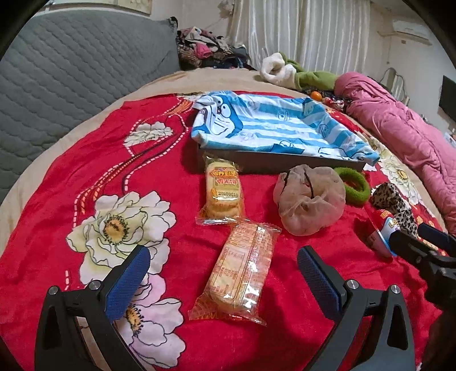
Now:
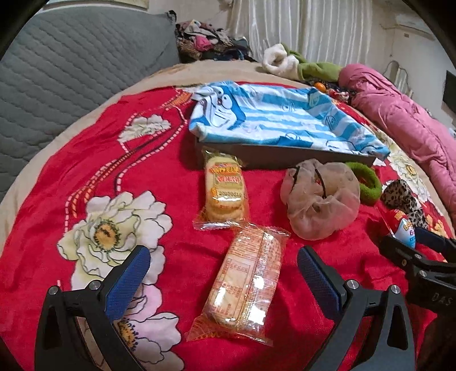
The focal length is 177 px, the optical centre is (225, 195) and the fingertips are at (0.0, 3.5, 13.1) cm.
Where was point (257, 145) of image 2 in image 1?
[253, 151]
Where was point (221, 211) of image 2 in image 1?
[220, 209]
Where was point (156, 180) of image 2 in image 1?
[160, 181]
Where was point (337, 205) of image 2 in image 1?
[323, 204]
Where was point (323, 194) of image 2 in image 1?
[311, 195]
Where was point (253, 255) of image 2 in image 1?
[247, 245]
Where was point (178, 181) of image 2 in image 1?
[181, 182]
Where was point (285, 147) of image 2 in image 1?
[278, 154]
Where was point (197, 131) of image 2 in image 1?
[199, 138]
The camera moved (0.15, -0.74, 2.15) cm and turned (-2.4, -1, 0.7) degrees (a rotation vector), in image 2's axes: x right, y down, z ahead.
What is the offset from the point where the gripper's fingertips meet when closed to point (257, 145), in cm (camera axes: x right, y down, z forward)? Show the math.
Same point in image 1: (253, 151)
Lens distortion: small
With the camera's turn undone = (253, 151) rotated by (2.4, 1, -0.7) degrees = (256, 143)
Shift in y = 143 - 145 = -2 px, too small to triangulate
Estimated depth: about 20.2 cm
Right of the camera: about 3.8 cm
Down from the camera: about -6.0 cm
Offset = (right, down, depth) - fingertips = (3.8, -6.0, 20.2) - (0.0, 3.5, 13.1) = (3.8, -9.5, 7.1) cm
Between the fingers? no
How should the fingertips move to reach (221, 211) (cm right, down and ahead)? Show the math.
Same point in image 1: (220, 209)
Lens distortion: small
With the camera's turn undone = (220, 209) rotated by (2.4, 1, -0.7) degrees = (223, 202)
Shift in y = 202 - 211 = -9 px, too small to triangulate
Estimated depth: about 15.1 cm
Right of the camera = (x - centre x) * depth / focal length = (221 - 225) * 15.1 / 177 = -0.3 cm
Down from the camera = (y - centre y) * depth / focal length = (211 - 195) * 15.1 / 177 = 1.4 cm
Offset = (right, down, depth) - fingertips = (-0.3, 1.4, 15.1) - (0.0, 3.5, 13.1) = (-0.3, -2.1, 2.0) cm
Between the fingers? no
